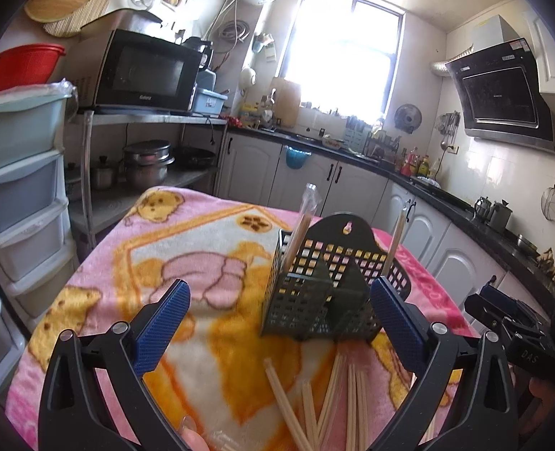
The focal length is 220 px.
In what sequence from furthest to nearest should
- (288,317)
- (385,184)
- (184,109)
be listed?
(385,184) → (184,109) → (288,317)

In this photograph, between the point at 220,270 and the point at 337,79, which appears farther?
the point at 337,79

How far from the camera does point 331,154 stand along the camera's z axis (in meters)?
1.468

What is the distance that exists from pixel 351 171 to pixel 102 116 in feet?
4.877

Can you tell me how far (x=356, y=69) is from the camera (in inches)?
67.09

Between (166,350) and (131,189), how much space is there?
35.14 inches

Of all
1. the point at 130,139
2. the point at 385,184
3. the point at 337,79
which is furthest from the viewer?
the point at 337,79

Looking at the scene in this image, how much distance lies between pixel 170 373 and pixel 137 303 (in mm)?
108

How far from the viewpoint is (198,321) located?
25.4 centimetres

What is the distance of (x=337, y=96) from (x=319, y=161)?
91.6cm

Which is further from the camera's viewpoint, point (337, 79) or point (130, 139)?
point (337, 79)

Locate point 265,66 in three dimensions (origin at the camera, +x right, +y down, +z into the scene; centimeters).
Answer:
(-11.5, -150.8, 170.9)

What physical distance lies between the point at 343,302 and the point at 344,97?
214.8 centimetres

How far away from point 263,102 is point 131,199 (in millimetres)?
1296

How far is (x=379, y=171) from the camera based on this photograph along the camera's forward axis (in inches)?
57.72

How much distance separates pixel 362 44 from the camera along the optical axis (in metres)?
1.580

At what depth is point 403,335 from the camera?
6.9 cm

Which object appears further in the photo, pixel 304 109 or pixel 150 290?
pixel 304 109

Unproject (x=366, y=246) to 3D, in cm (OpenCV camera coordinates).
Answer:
(12.4, 2.9, 29.1)

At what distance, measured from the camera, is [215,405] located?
0.162m

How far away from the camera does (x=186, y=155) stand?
1297mm

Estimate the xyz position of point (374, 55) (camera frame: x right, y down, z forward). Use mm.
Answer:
(994, -1734, 1609)

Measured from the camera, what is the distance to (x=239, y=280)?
34.9 cm
